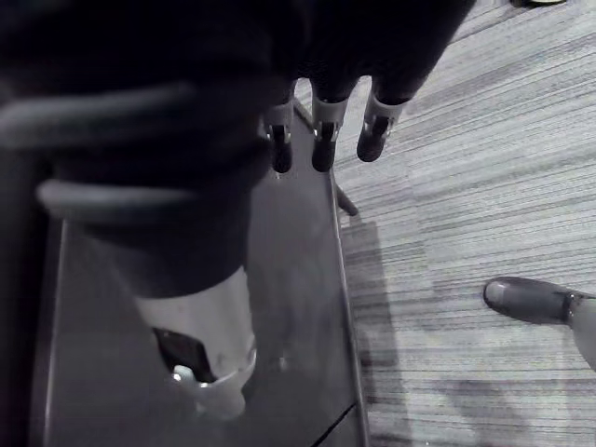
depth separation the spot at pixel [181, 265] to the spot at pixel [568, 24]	49 centimeters.
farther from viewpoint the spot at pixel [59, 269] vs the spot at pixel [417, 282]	The spot at pixel [417, 282].
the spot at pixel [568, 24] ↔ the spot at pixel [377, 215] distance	55 centimeters.
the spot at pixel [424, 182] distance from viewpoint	63 centimeters.
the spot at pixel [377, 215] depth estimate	67 centimeters.
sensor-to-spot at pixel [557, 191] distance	50 centimeters.
